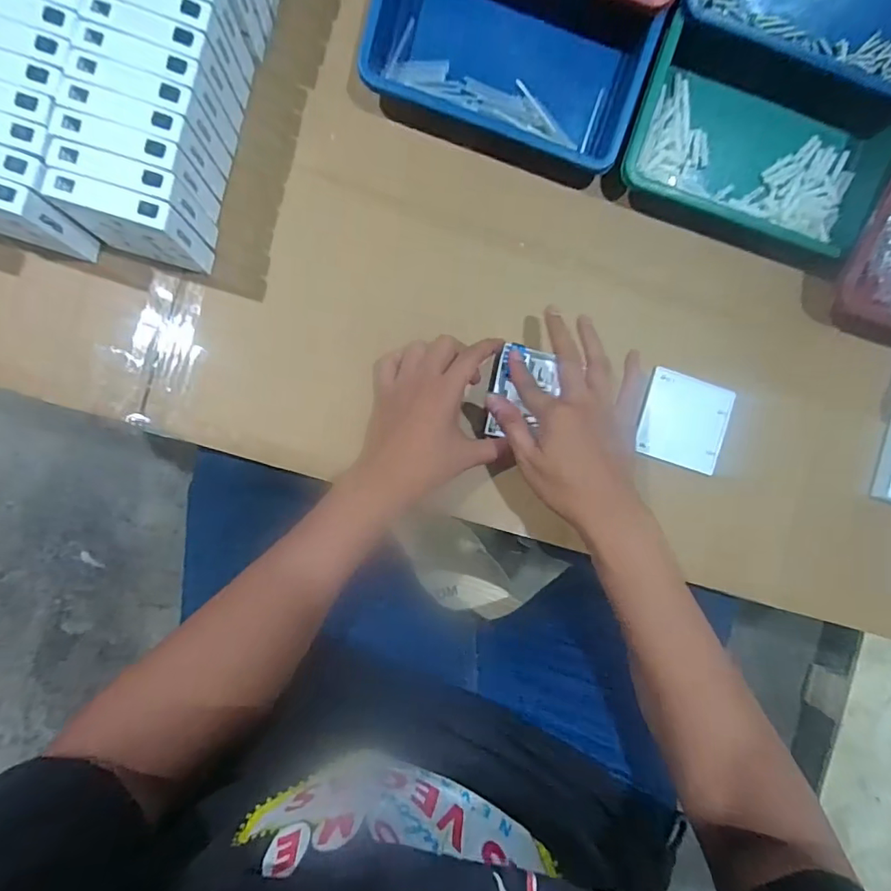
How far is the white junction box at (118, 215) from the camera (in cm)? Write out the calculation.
Opposite edges: (42, 194), (213, 252)
Actual size ~ 14.5 cm
Apparent size = sqrt((213 - 42)**2 + (252 - 194)**2) = 181 px
Focal length ~ 500 px
Distance = focal length * actual size / apparent size = 500 * 14.5 / 181 = 40.1 cm
